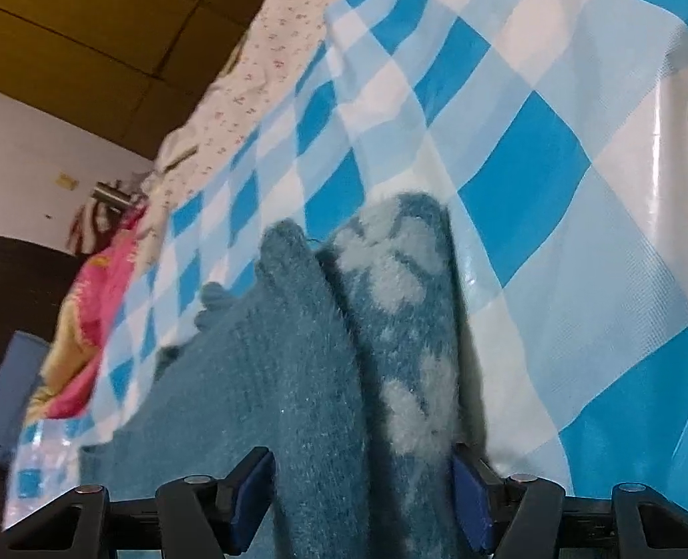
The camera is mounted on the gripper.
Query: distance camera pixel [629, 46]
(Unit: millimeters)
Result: 125 mm
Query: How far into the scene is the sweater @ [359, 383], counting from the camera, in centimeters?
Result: 13.7 cm
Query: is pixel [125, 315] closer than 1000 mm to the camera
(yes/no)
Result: Yes
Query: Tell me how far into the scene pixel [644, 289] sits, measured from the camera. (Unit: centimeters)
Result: 10.8 cm
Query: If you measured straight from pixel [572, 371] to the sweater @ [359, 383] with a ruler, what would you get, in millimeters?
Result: 59 mm
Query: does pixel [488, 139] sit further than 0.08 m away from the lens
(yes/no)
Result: Yes
